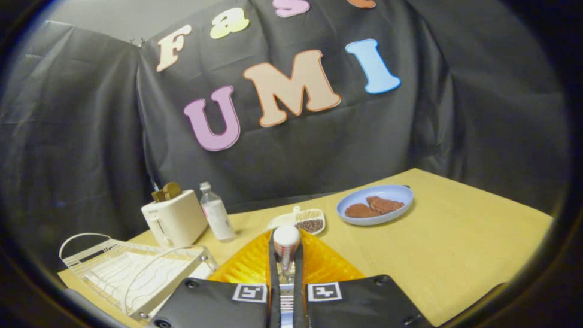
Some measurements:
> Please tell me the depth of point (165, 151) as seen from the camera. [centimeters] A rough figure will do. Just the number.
93
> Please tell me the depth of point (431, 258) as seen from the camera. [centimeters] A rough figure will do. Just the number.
22
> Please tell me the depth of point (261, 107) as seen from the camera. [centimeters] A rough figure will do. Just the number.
83
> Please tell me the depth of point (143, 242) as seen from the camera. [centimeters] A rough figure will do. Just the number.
51
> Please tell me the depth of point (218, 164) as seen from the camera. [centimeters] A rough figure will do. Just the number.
92
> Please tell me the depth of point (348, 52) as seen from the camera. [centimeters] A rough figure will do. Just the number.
72
